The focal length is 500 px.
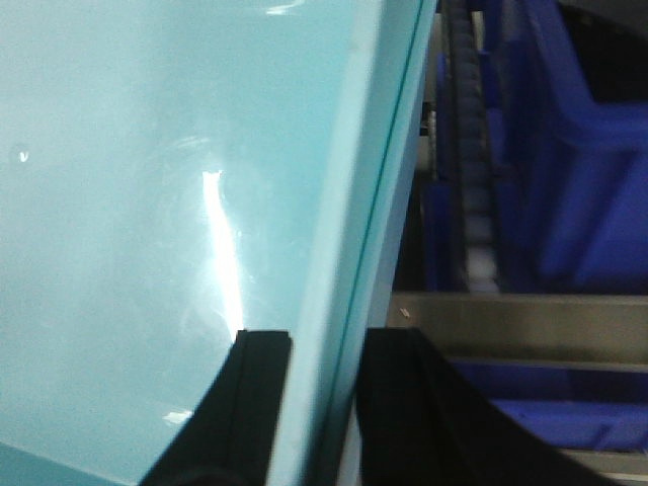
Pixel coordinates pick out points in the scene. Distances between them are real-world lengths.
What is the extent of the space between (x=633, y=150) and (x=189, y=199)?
0.730 ft

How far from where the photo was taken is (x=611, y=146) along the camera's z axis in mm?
257

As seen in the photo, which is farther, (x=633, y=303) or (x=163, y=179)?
(x=633, y=303)

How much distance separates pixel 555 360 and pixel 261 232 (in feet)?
0.91

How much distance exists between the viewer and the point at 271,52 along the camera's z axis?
21.1 cm

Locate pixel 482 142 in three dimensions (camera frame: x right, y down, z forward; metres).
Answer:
(0.160, -0.085, 0.507)

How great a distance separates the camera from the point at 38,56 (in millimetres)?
223

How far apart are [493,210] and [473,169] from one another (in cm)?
5.8

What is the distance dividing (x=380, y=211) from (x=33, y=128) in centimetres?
18.0

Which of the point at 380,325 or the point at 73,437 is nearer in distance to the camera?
the point at 380,325

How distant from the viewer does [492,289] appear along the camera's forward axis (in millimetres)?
407

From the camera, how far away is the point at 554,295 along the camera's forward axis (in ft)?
1.21

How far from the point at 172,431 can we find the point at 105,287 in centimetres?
6.5

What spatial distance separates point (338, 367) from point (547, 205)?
0.28m

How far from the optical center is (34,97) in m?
0.23

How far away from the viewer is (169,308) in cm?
20.6

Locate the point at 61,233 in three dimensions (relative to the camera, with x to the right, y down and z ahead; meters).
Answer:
(-0.114, 0.003, 0.221)

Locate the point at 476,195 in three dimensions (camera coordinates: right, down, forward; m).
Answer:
(0.140, -0.028, 0.462)

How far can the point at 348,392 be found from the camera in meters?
0.10

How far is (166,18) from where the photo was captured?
0.21m

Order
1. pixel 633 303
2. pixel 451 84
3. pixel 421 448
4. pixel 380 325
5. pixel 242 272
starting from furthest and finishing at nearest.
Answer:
pixel 451 84
pixel 633 303
pixel 242 272
pixel 380 325
pixel 421 448

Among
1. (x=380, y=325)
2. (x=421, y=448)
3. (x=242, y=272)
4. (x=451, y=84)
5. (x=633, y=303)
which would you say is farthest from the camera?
(x=451, y=84)

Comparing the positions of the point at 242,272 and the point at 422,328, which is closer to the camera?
the point at 242,272
